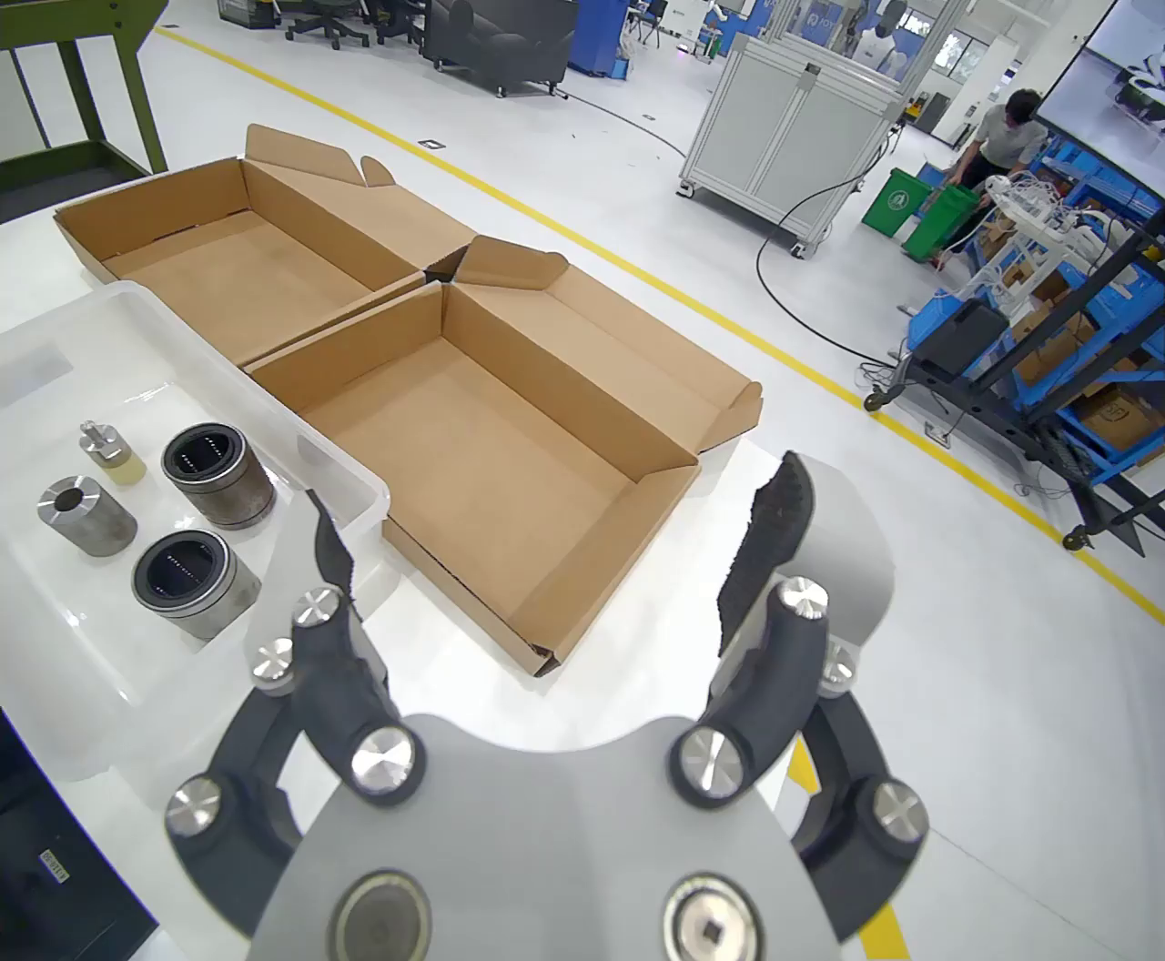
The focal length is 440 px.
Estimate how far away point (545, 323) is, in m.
0.50
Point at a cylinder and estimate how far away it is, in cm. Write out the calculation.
Position in the image: (207, 461)
Edges: (182, 431), (262, 518)
Span in pixels = sqrt((262 - 182)^2 + (518 - 431)^2) = 118 px
Actual span ≈ 8.3 cm
Distance from the camera = focal length * actual span / span in pixels = 440 * 8.3 / 118 = 30.9 cm
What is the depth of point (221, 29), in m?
2.88
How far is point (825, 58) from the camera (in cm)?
205.5
